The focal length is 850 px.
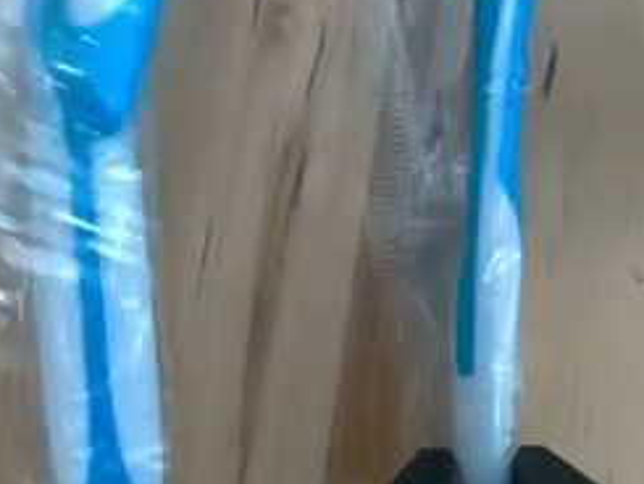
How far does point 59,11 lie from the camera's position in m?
0.116

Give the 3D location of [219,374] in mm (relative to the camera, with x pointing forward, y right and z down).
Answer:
(111, -13, 17)

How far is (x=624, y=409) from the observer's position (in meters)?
0.106

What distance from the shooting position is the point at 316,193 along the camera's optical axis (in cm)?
11.3

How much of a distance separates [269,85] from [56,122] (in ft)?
0.091

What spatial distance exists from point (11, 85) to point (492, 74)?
0.062 m

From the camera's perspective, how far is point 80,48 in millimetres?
116

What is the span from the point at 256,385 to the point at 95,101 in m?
0.042

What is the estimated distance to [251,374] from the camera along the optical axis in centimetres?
11.1

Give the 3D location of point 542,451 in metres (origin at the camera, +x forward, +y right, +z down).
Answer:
(0.098, 0.027, 0.025)

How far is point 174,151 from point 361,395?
4.0 centimetres

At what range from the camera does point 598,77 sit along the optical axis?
0.111 metres

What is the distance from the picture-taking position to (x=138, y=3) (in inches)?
4.56

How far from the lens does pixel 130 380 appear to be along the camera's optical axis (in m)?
0.112

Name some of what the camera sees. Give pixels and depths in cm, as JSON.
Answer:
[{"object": "blue toothbrush", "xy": [490, 172], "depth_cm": 11.1}]
